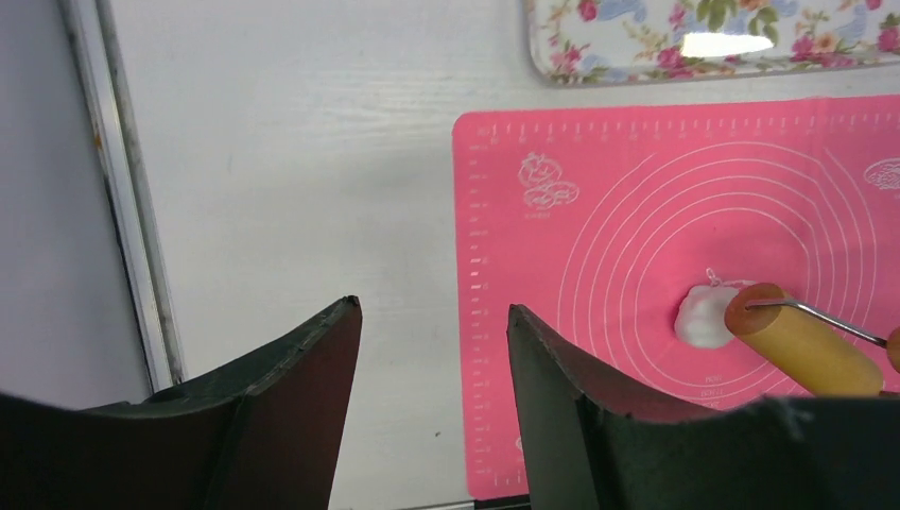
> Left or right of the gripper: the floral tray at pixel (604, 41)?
Right
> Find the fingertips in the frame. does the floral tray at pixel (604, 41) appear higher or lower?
Higher
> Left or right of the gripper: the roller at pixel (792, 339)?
Right
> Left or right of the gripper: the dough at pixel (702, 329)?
Right
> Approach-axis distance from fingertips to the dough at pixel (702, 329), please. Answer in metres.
0.103 metres
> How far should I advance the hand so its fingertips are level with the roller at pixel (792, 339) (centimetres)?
5.9 centimetres
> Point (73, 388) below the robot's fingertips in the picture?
Yes
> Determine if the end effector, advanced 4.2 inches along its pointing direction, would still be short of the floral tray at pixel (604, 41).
Yes
